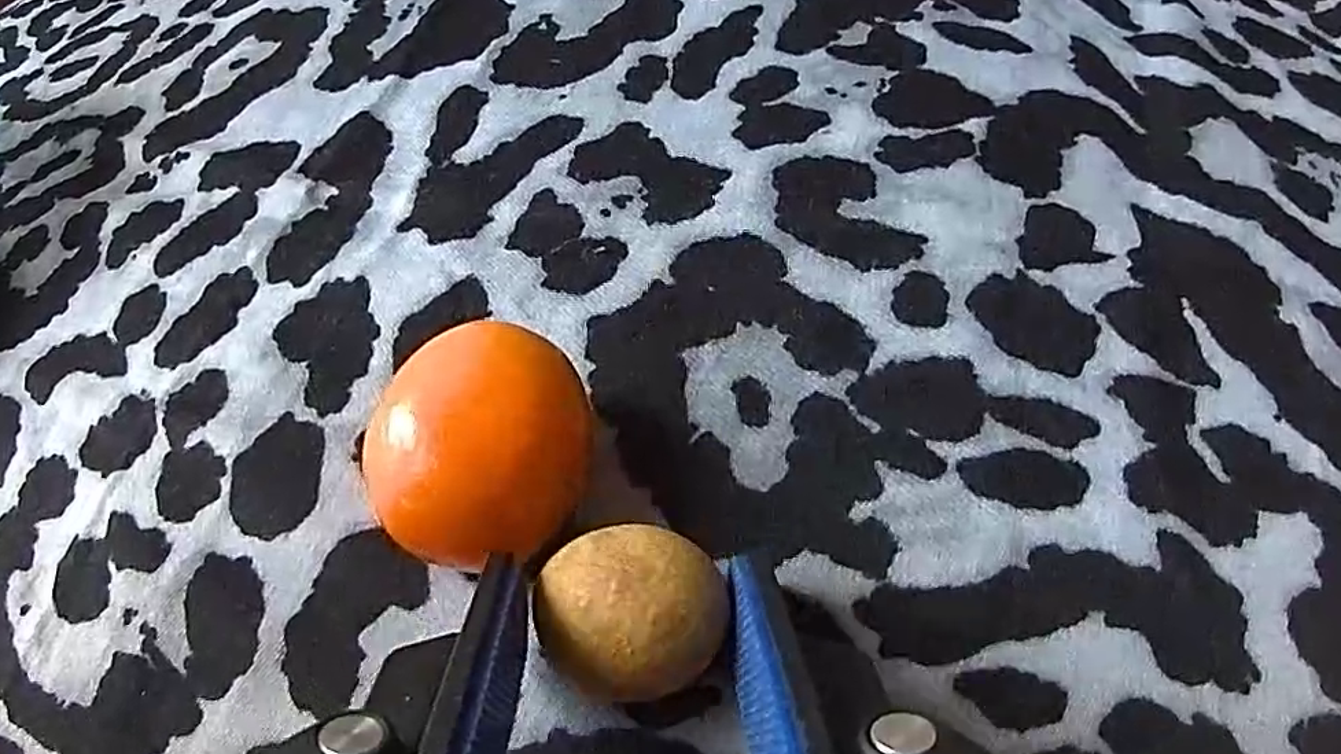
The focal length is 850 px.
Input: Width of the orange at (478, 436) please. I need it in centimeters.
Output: 3.6
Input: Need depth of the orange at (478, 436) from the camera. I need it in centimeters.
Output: 12.3
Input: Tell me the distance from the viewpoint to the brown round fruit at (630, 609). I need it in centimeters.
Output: 10.9
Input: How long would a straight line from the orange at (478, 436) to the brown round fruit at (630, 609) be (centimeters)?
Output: 3.4
